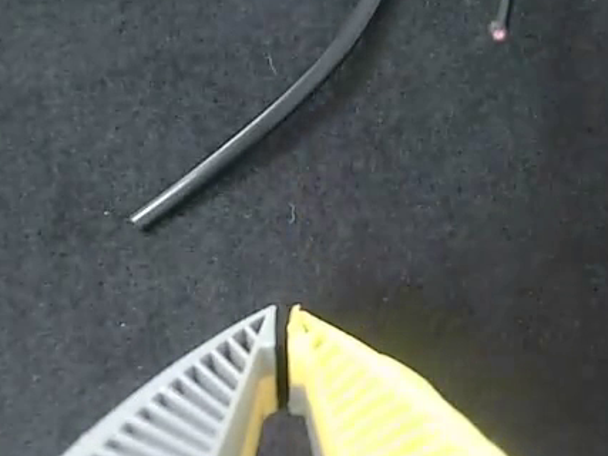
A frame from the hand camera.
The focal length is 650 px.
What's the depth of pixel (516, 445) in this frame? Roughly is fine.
14 centimetres
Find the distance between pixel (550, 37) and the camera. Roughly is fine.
15 centimetres
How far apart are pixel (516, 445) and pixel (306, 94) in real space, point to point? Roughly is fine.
9 centimetres
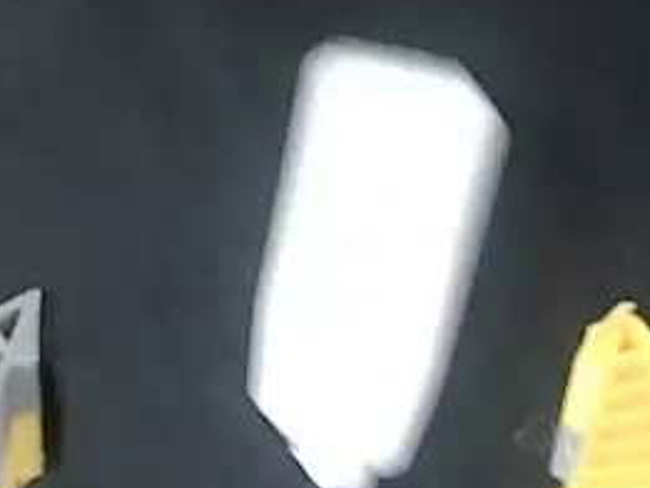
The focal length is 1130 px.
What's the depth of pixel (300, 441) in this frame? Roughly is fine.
18 centimetres
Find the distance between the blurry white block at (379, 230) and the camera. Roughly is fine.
17 centimetres
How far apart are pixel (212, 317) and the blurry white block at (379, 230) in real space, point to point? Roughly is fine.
3 centimetres
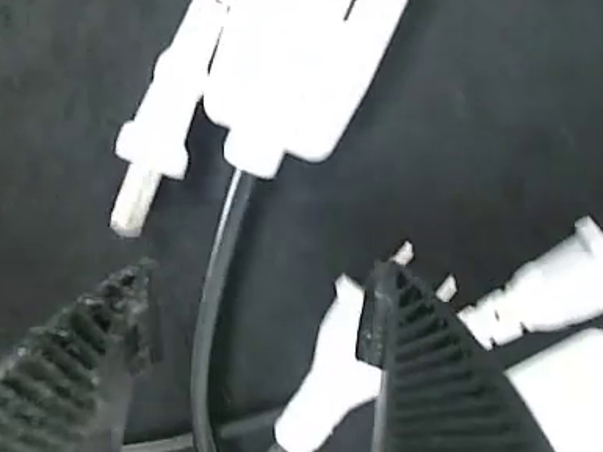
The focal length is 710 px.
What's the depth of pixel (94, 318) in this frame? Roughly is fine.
11 centimetres
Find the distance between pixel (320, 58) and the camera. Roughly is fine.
14 centimetres
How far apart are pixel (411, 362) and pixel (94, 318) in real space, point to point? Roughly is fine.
5 centimetres
